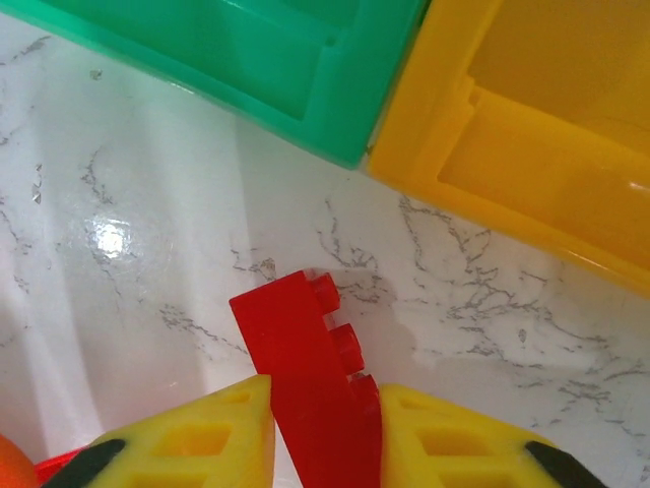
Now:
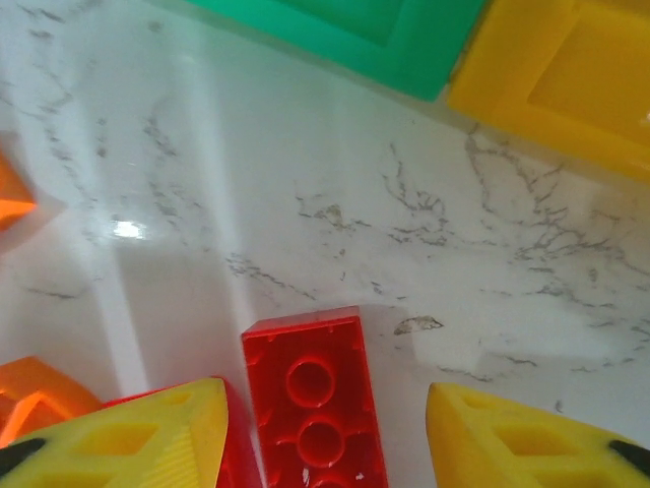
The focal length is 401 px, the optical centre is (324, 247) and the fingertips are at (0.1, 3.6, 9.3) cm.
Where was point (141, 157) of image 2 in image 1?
[77, 204]
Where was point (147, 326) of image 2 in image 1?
[78, 378]
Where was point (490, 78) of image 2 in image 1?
[401, 154]
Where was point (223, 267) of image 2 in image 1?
[157, 319]
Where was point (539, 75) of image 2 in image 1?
[446, 156]
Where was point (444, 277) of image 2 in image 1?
[376, 334]
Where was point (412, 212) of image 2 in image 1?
[346, 269]
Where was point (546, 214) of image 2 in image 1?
[478, 273]
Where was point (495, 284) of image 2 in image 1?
[426, 342]
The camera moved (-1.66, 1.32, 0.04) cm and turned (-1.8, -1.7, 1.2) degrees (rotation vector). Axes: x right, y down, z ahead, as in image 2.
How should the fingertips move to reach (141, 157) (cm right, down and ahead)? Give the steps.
Match in image 1: (77, 204)
Lens distortion: small
Corrected for the turn = (77, 204) rotated by (1.8, 1.7, -1.2) degrees = (91, 197)
Disparity in x = 91 - 141 = -50 px
Pixels from centre = 91 - 324 = -233 px
Depth = (focal length * move right - pixels from centre * move ahead) / disparity = (401 * (-1.66) - (-233) * 0.04) / (-50) = (-665.66 - (-9.32)) / (-50) = -656.34 / (-50) = 13.1 cm
Right of the camera = (x - centre x) * depth / focal length = (141 - 324) * 13.1 / 401 = -6.0 cm
Down from the camera = (y - centre y) * depth / focal length = (157 - 247) * 13.1 / 401 = -2.9 cm
From the fingertips = (right, down, depth) - fingertips = (-6.0, -2.9, 13.1) - (0.1, 3.6, 9.3) = (-6.1, -6.5, 3.8) cm
Between the fingers? no
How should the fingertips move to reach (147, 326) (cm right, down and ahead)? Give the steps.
Match in image 1: (78, 378)
Lens distortion: small
Corrected for the turn = (78, 378) rotated by (1.8, 1.7, -1.2) degrees = (99, 367)
Disparity in x = 99 - 147 = -48 px
Pixels from centre = 99 - 324 = -225 px
Depth = (focal length * move right - pixels from centre * move ahead) / disparity = (401 * (-1.66) - (-225) * 0.04) / (-48) = (-665.66 - (-9)) / (-48) = -656.66 / (-48) = 13.7 cm
Right of the camera = (x - centre x) * depth / focal length = (147 - 324) * 13.7 / 401 = -6.0 cm
Down from the camera = (y - centre y) * depth / focal length = (326 - 247) * 13.7 / 401 = 2.7 cm
From the fingertips = (right, down, depth) - fingertips = (-6.0, 2.7, 13.7) - (0.1, 3.6, 9.3) = (-6.1, -0.9, 4.4) cm
Between the fingers? no
